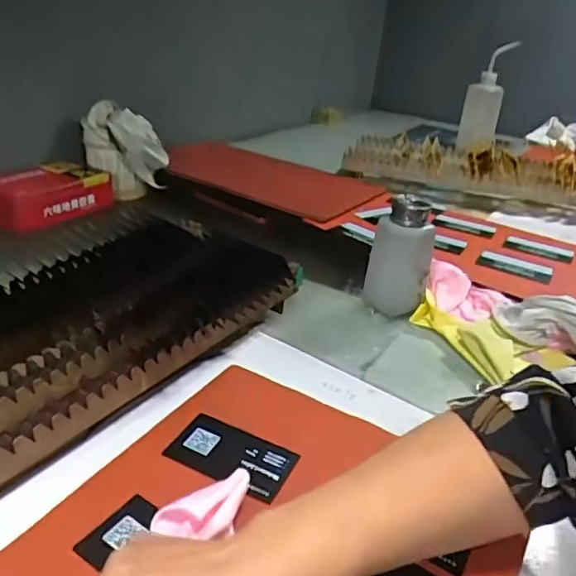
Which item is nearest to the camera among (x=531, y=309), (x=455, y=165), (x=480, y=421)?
(x=480, y=421)

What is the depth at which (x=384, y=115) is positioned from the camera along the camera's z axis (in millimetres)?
1587

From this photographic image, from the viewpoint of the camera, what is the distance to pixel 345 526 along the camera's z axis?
260 millimetres

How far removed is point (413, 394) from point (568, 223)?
508 millimetres

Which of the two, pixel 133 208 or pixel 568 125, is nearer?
pixel 133 208

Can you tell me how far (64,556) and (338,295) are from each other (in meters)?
0.426

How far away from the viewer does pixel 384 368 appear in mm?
517

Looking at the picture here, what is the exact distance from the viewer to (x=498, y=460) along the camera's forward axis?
0.915ft

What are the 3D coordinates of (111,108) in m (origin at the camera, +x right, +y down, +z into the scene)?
(-0.285, -0.290, 0.867)

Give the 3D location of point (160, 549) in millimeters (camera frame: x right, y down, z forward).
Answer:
(-61, 125, 258)

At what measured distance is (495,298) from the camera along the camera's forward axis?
1.978 feet

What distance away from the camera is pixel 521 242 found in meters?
0.758

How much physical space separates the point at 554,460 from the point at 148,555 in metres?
0.207

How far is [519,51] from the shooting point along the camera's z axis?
1008 mm

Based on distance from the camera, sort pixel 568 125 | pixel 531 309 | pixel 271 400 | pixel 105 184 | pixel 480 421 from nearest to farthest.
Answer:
pixel 480 421
pixel 271 400
pixel 531 309
pixel 105 184
pixel 568 125

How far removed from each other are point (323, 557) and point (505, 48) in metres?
0.989

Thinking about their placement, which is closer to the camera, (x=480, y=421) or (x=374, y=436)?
(x=480, y=421)

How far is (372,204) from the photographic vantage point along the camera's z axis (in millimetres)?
842

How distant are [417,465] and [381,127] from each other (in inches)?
60.15

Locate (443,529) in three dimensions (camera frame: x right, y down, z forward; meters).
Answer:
(0.081, 0.125, 0.280)

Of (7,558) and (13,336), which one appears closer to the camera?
(7,558)

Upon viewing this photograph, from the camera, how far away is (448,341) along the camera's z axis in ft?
1.863

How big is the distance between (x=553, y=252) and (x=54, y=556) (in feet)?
2.214
